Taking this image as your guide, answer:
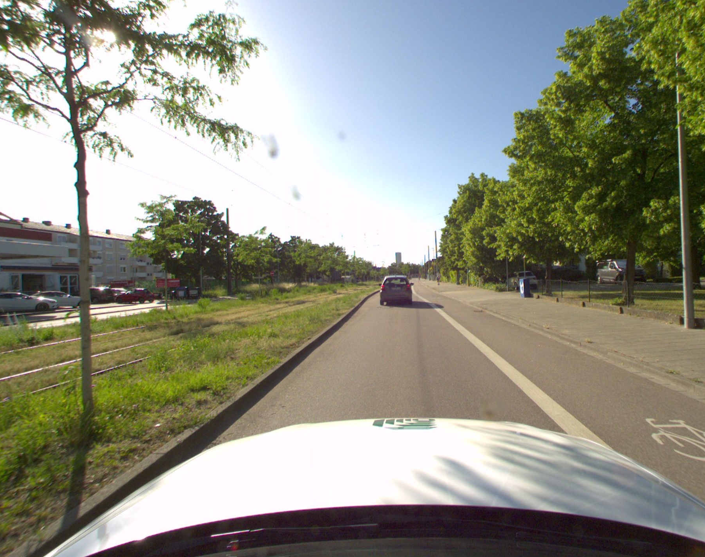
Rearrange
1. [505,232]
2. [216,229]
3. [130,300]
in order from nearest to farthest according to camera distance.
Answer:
[505,232]
[130,300]
[216,229]

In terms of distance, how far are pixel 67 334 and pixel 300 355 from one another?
9.89 metres

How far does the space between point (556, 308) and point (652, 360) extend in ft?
27.0

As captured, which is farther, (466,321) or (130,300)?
(130,300)

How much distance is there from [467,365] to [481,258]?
23.5 metres

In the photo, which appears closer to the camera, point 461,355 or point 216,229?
point 461,355

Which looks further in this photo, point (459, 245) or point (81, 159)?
point (459, 245)

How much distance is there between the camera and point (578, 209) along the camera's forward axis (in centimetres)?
1023

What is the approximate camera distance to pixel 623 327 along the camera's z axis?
822 cm

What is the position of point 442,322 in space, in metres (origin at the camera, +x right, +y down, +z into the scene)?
(2.89, 1.38, 11.69)

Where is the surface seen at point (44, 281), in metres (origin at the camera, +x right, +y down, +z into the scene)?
(-31.56, 0.27, 44.05)

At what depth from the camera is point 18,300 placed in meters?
30.8

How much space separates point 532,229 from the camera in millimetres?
13048

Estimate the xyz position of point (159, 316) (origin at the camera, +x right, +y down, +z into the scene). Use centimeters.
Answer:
(-813, 159, 1755)

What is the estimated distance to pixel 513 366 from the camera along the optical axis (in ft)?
19.3

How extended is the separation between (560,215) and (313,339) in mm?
7936

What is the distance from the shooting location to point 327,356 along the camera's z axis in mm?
7268

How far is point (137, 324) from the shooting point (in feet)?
52.3

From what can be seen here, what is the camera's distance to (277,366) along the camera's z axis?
6144 mm

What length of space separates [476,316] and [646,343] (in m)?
6.80

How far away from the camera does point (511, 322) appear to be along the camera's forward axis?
11.4 meters

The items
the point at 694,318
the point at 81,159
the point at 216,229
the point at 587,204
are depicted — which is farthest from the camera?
the point at 216,229

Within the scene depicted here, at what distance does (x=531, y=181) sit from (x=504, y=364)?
8.71 m
